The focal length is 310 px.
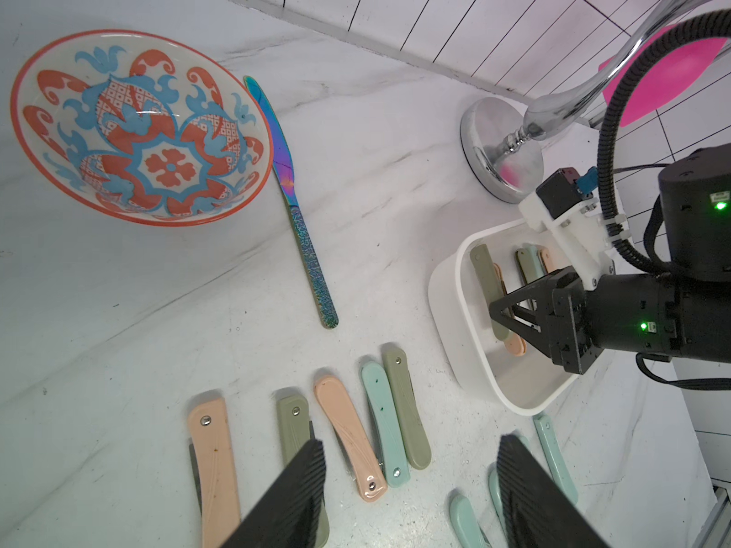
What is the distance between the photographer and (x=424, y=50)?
0.44 meters

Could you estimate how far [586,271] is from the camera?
0.778ft

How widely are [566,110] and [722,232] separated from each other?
0.840 feet

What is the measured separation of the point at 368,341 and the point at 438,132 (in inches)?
10.74

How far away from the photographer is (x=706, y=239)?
5.88 inches

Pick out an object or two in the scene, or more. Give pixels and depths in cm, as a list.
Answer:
- patterned bowl [136,129]: 23.6 cm
- iridescent table knife [296,213]: 27.8 cm

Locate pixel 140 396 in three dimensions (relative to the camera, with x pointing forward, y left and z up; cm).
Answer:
(20.9, 13.8, -7.2)

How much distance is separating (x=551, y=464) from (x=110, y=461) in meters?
0.40

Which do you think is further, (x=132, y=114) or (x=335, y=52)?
(x=335, y=52)

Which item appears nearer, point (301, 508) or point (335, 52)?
point (301, 508)

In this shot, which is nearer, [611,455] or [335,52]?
[335,52]

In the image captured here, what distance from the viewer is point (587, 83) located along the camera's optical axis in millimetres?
313

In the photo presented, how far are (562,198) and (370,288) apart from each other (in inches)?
7.12

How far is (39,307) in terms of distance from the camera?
7.97 inches

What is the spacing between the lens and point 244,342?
240 mm

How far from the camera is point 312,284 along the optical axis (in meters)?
0.27

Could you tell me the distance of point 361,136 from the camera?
1.110ft

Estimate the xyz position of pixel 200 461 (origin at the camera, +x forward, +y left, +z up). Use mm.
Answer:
(206, 102, -110)
